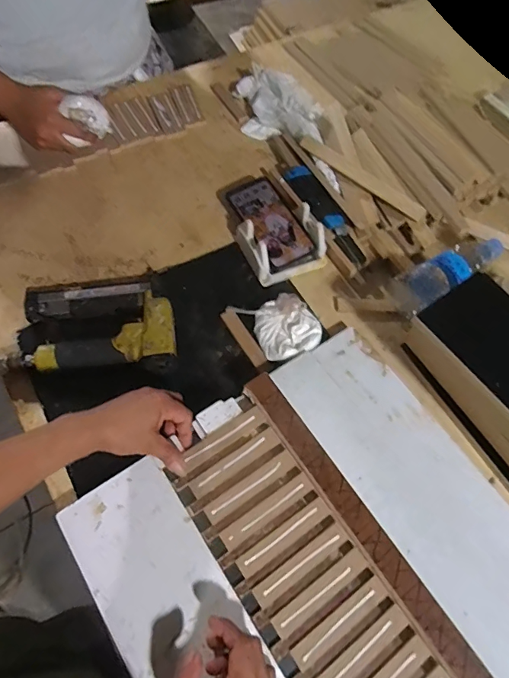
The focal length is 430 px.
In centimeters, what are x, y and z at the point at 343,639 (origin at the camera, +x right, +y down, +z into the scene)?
(8.7, 29.3, 41.9)

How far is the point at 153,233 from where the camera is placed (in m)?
0.664

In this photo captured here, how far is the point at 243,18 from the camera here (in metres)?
2.208

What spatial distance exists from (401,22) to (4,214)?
92.6 cm

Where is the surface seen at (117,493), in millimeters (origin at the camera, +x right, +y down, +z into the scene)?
(-153, 173, 481)

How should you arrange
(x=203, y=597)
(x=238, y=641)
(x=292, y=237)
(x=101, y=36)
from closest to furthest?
(x=238, y=641), (x=203, y=597), (x=292, y=237), (x=101, y=36)

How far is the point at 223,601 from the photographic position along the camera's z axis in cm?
44.0

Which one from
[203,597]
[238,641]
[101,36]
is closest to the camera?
[238,641]

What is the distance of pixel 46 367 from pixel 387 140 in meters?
0.611

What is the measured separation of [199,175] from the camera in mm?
727

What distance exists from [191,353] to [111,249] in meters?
0.209

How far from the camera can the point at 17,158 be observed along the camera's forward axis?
0.707m

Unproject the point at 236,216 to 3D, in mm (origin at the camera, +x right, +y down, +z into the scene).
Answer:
(-27, -185, 651)

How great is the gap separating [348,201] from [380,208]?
0.050 m

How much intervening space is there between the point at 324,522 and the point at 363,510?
4.4 centimetres

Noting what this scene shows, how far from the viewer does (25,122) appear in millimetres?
646

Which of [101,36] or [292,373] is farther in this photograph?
[101,36]

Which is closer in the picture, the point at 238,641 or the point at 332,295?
the point at 238,641

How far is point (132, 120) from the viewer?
76.1 centimetres

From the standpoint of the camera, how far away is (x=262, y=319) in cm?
59.4

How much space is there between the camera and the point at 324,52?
0.911 metres

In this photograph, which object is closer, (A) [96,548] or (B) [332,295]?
(A) [96,548]

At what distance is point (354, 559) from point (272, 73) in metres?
0.771
